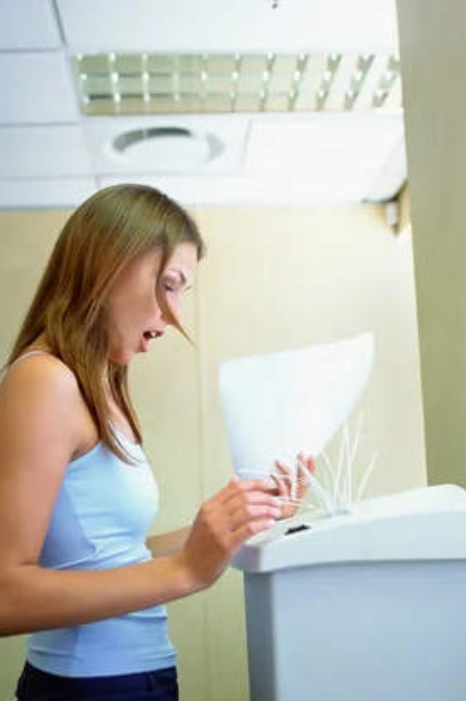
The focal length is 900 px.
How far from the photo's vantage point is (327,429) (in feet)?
3.62

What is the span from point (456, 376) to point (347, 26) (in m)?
1.14

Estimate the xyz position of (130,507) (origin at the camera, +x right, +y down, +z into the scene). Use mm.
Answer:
(-114, 174, 1006)

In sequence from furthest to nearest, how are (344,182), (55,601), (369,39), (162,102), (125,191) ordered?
(344,182) > (162,102) > (369,39) > (125,191) > (55,601)

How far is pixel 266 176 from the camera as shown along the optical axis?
327 centimetres

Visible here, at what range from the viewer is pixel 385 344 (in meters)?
3.60

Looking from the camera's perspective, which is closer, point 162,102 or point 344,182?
point 162,102

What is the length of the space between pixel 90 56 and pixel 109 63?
6 cm

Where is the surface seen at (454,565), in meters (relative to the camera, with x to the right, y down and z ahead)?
(0.21, 0.21, 0.87)

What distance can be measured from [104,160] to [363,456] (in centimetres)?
147

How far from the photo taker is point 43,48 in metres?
2.24

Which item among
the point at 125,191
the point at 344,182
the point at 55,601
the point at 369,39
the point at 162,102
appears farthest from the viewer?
the point at 344,182

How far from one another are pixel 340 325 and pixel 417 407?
44 centimetres

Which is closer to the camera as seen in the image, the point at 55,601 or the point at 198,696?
the point at 55,601

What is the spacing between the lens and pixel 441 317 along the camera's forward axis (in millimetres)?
1495

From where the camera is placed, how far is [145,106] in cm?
268

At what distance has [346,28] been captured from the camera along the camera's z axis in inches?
86.9

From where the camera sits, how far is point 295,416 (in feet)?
3.53

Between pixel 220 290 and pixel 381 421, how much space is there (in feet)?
2.70

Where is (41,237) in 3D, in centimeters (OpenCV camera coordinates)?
(-77, -45, 360)

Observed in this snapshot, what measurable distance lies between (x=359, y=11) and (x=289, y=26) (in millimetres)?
174

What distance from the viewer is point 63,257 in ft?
3.41

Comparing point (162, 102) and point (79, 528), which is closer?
point (79, 528)
